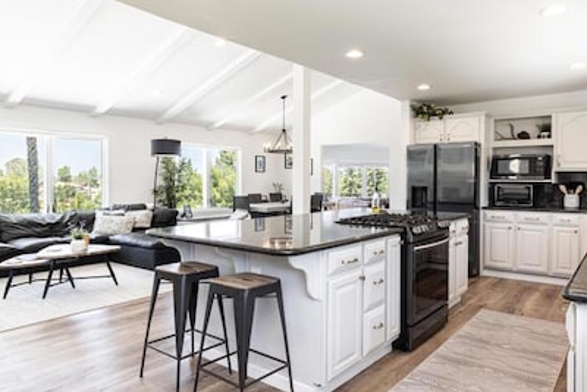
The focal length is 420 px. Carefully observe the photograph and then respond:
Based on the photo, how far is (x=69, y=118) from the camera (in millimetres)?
7378

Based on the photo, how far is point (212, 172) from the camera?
9.74m

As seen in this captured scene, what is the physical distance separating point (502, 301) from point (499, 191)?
5.88 ft

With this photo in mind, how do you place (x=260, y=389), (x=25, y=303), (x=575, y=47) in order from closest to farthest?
1. (x=260, y=389)
2. (x=575, y=47)
3. (x=25, y=303)

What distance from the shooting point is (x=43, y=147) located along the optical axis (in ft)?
23.5

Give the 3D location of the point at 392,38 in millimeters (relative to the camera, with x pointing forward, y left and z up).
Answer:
(3436, -822, 1287)

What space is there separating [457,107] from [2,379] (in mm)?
6037

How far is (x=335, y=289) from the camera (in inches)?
97.5

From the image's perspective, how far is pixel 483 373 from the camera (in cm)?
272

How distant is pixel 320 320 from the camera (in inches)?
95.4

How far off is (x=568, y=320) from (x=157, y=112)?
7961 mm

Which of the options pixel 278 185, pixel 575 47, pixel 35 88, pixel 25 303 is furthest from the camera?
pixel 278 185

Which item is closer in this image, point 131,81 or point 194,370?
point 194,370

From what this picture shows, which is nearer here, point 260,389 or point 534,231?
point 260,389

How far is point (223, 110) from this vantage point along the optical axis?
28.8 feet

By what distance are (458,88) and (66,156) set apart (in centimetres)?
634

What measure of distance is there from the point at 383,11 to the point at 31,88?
5597 millimetres

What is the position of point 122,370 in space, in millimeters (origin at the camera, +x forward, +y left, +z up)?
(2889, 1122, -1158)

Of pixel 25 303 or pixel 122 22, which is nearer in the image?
pixel 25 303

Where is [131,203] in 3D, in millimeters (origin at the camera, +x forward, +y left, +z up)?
(8203, 3023, -139)

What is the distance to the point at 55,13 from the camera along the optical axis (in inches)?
192

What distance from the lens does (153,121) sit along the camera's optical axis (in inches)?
335

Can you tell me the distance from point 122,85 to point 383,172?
819cm
